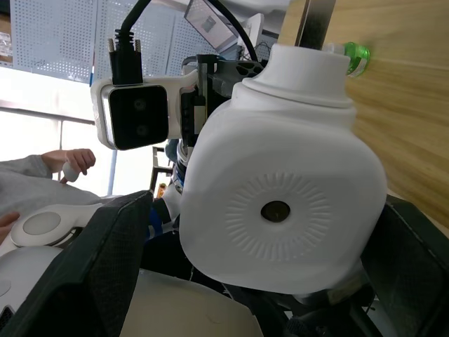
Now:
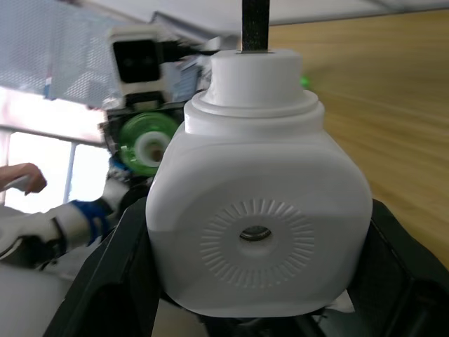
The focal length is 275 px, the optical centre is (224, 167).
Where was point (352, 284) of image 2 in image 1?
on the gripper
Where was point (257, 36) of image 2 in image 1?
on the gripper
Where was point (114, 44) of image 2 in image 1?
moved
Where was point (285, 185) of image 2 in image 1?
moved
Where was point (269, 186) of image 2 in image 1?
moved
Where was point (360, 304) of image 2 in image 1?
on the gripper
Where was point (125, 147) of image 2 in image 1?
moved
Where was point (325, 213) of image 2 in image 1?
moved
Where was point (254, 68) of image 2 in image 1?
moved
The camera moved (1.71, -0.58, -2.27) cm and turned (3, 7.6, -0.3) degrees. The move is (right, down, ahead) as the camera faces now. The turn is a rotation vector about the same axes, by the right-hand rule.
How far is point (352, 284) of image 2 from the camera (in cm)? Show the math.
In image 1: it moves with the camera, so can't triangulate
Estimated depth: about 8.0 cm
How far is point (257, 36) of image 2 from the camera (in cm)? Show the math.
In image 1: it moves with the camera, so can't triangulate
Estimated depth: about 7.1 cm
